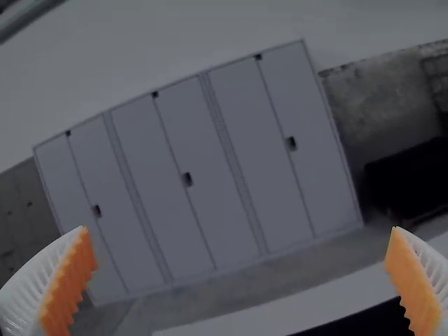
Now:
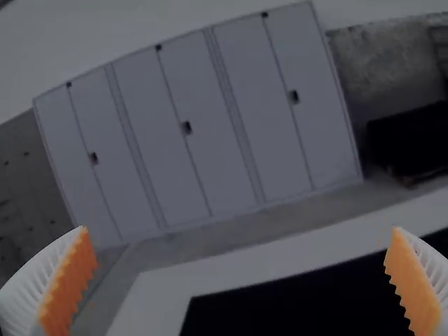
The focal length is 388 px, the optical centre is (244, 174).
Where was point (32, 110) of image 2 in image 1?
[33, 159]
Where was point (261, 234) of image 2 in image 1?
[265, 284]
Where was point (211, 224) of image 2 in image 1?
[215, 275]
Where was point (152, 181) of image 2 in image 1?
[156, 234]
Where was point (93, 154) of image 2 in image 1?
[96, 206]
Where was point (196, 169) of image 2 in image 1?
[199, 222]
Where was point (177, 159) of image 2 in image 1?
[180, 213]
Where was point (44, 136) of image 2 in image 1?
[47, 188]
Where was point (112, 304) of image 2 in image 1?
out of view
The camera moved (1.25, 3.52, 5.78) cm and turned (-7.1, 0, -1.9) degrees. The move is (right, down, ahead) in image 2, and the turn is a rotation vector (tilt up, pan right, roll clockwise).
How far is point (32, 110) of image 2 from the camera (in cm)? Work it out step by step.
Same point in image 1: (33, 159)
Lens distortion: too large to triangulate
Estimated depth ≈ 350.6 cm
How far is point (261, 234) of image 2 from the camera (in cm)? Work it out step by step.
Same point in image 1: (265, 284)
Lens distortion: small
With the camera's turn undone = (265, 284) rotated by (7.1, 0, 1.9) degrees = (262, 234)
Disparity in x = 262 - 261 = 1 px, too small to triangulate
Estimated depth ≈ 305.3 cm
